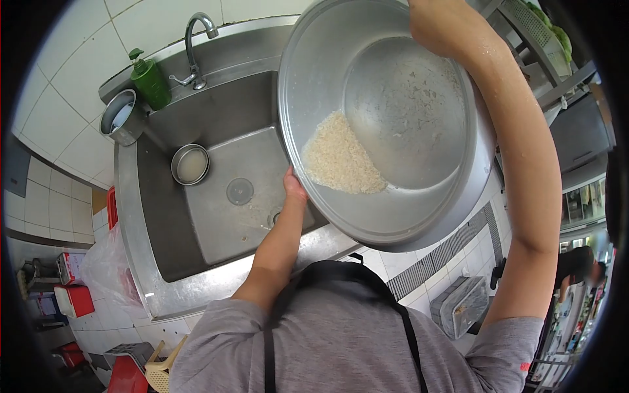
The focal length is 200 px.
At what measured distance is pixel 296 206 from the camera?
458mm

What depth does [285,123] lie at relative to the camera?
0.466m

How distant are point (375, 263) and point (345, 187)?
1.076 m

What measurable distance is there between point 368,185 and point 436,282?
1525 millimetres

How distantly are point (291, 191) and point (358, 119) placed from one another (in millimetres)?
248

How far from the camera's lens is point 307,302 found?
0.715 feet

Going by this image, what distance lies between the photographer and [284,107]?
0.450 m

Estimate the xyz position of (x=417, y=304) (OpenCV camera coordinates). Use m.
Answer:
(0.843, 0.890, 1.338)

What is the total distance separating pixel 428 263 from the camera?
1438 mm

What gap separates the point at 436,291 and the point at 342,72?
178.1 cm

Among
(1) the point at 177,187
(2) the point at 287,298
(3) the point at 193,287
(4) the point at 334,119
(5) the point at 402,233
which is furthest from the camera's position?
(1) the point at 177,187

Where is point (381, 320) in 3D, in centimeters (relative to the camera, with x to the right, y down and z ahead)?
(8.1, 15.0, 20.4)

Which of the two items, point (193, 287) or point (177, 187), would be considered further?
point (177, 187)

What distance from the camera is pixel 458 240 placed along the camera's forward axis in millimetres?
1581

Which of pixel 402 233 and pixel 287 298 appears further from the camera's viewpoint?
pixel 402 233

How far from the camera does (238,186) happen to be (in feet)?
2.687

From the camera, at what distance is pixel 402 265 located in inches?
55.01

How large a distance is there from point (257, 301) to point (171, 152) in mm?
741

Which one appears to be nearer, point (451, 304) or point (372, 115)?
point (372, 115)

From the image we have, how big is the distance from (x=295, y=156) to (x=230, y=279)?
0.338 meters

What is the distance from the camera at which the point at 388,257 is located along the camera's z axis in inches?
54.77

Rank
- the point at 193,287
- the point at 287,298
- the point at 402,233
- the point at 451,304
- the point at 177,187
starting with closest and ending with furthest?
1. the point at 287,298
2. the point at 402,233
3. the point at 193,287
4. the point at 177,187
5. the point at 451,304

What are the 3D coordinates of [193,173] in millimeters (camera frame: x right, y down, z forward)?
(-503, -99, 720)
